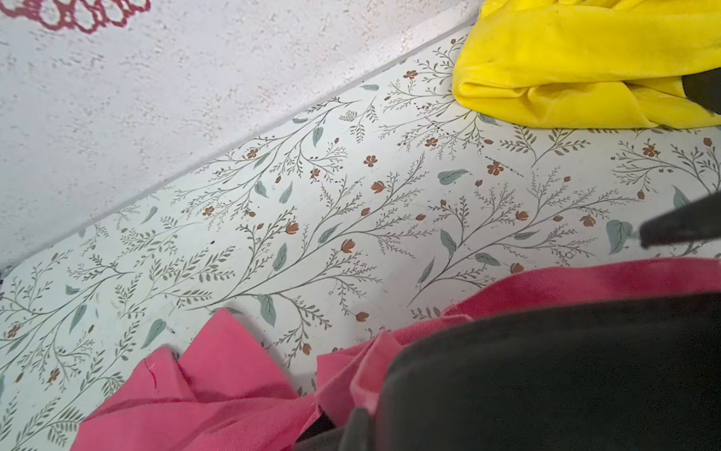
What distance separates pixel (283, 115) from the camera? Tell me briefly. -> Its depth is about 52.3 cm.
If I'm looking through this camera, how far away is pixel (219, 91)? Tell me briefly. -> Looks like 50.9 cm.
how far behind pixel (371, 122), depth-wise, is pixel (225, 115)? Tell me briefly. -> Close to 7.3 cm.
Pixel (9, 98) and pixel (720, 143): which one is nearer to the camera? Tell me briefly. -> Pixel (720, 143) is nearer the lens.
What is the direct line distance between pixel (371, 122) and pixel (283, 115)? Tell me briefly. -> It's about 13.8 cm.
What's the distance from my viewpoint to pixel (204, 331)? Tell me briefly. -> Somewhere near 35.8 cm.
